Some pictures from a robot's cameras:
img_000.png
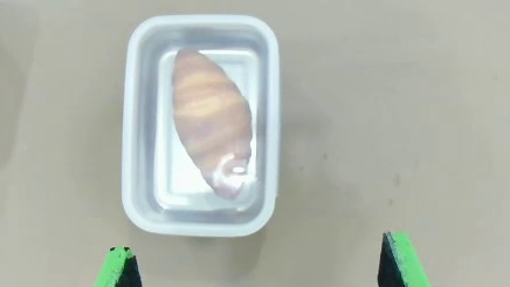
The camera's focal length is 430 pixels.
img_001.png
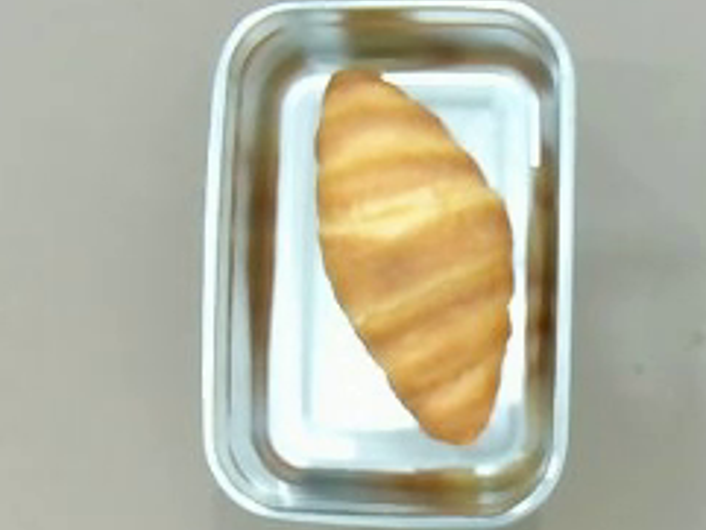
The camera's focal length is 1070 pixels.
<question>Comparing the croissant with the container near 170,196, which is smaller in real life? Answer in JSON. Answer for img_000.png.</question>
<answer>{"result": "croissant"}</answer>
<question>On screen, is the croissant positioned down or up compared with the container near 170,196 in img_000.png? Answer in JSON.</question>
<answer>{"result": "up"}</answer>
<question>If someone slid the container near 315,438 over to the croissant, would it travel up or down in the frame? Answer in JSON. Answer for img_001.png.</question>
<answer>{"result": "up"}</answer>
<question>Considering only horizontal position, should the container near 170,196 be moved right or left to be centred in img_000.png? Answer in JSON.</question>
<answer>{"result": "right"}</answer>
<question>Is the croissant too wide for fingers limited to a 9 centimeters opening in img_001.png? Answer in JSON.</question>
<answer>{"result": false}</answer>
